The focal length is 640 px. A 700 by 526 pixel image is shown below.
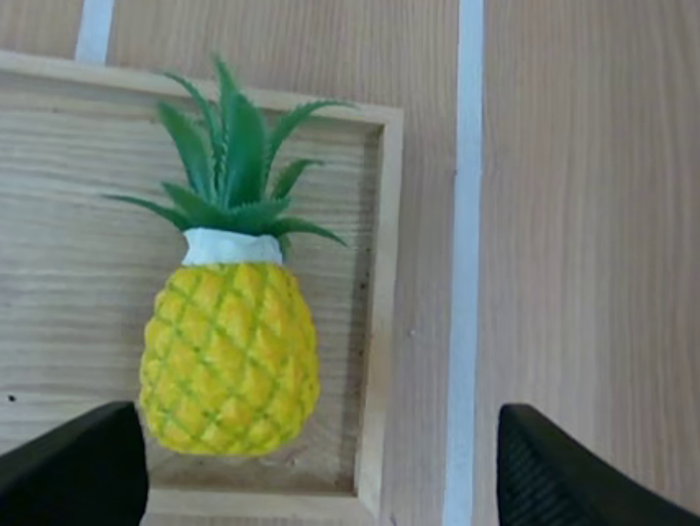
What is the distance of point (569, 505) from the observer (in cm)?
7.9

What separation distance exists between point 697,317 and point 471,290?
111 mm

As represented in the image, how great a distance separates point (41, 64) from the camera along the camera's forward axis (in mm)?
242

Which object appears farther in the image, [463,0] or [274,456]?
[463,0]

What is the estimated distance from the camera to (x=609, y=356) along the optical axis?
27.6cm

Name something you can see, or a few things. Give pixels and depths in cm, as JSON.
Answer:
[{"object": "pineapple", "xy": [228, 354], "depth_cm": 19.1}]

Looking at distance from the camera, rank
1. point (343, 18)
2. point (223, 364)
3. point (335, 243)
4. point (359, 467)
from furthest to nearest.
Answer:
1. point (343, 18)
2. point (335, 243)
3. point (359, 467)
4. point (223, 364)

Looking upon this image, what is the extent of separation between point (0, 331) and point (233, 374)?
105 millimetres

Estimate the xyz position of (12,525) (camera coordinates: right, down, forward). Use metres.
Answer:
(-0.042, 0.033, 0.082)

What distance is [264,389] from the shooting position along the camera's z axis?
0.631 ft

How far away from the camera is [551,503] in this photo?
0.09 metres

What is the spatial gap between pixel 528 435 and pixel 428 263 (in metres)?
0.18

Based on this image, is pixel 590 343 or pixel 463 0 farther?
pixel 463 0

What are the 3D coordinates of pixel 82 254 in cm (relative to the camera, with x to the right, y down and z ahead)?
(-10.1, -0.3, 24.7)

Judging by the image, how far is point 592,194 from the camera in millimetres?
288

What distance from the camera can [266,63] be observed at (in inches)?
10.97

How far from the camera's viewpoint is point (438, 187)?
0.915 feet

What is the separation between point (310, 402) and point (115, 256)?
0.10 m
